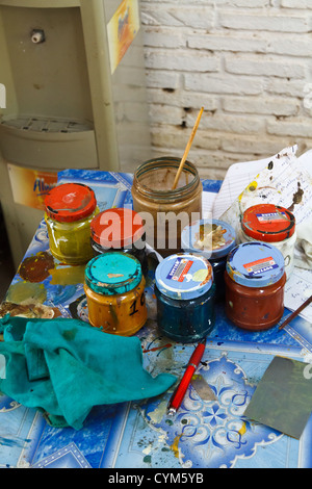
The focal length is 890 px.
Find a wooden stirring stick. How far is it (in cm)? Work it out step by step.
Location: (187, 148)
Endpoints: (173, 189), (203, 107)
Apparent span = sqrt((203 - 173)^2 + (189 - 107)^2) = 87 px
Actual span ≈ 12.0 cm
Depth = focal length * actual span / apparent span = 890 * 12.0 / 87 = 122.8 cm
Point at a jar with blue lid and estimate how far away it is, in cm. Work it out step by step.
Location: (255, 285)
Endpoints: (254, 330), (256, 241)
Apparent span = sqrt((256 - 254)^2 + (330 - 241)^2) = 89 px
Actual span ≈ 11.3 cm
Depth = focal length * actual span / apparent span = 890 * 11.3 / 89 = 113.0 cm
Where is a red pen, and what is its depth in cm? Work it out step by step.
Location: (186, 379)
Endpoints: (170, 414), (205, 338)
Apparent span = sqrt((205 - 170)^2 + (414 - 338)^2) = 84 px
Actual span ≈ 10.2 cm
Depth = focal length * actual span / apparent span = 890 * 10.2 / 84 = 108.1 cm
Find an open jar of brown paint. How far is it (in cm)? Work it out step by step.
Location: (166, 201)
Endpoints: (166, 157), (166, 255)
Apparent span = 255 - 157 = 98 px
Actual span ≈ 13.4 cm
Depth = focal length * actual span / apparent span = 890 * 13.4 / 98 = 121.7 cm
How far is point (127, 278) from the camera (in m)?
1.128
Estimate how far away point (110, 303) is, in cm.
112.5
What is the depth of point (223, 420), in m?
1.057
